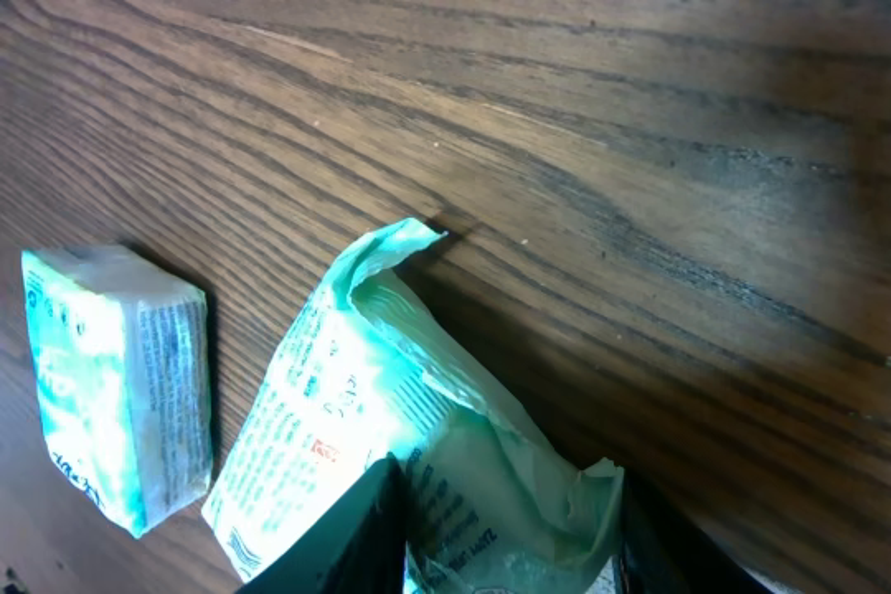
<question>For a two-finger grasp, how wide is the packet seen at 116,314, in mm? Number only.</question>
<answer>50</answer>
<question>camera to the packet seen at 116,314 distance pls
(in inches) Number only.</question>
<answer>5.1</answer>
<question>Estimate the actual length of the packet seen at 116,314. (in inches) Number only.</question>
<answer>3.3</answer>
